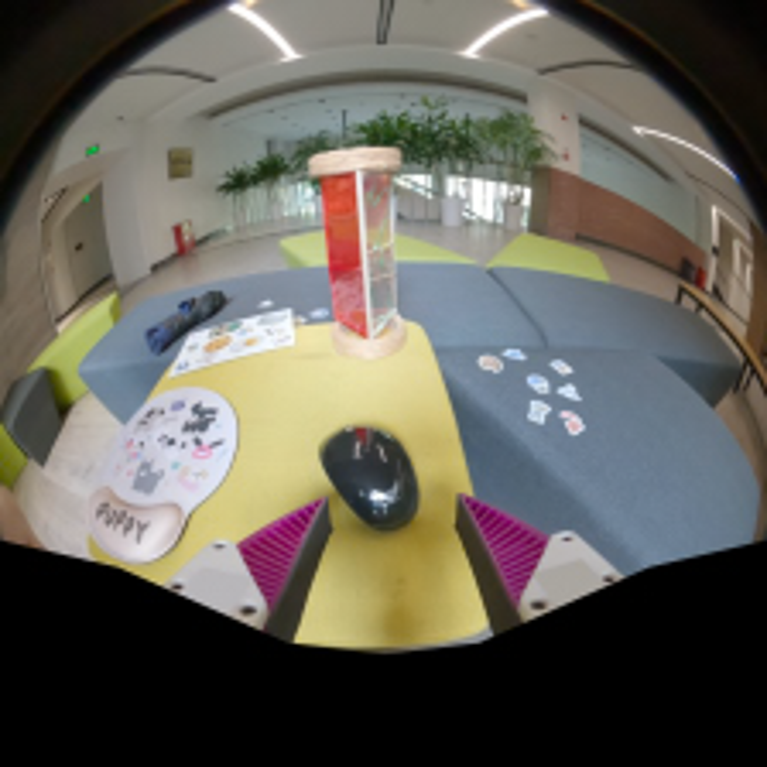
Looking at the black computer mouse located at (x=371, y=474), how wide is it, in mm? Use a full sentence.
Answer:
The physical width of the black computer mouse located at (x=371, y=474) comes out to 53 mm.
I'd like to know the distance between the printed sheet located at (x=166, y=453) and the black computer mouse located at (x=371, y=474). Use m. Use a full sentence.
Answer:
A string stretched from the printed sheet located at (x=166, y=453) to the black computer mouse located at (x=371, y=474) would measure 0.231 m.
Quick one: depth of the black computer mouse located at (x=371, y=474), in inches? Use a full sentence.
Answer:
The distance between the lens and the black computer mouse located at (x=371, y=474) is 7.7 in.
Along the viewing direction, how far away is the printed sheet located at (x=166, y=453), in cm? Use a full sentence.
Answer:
The printed sheet located at (x=166, y=453) appears at a camera distance of 24.9 cm.
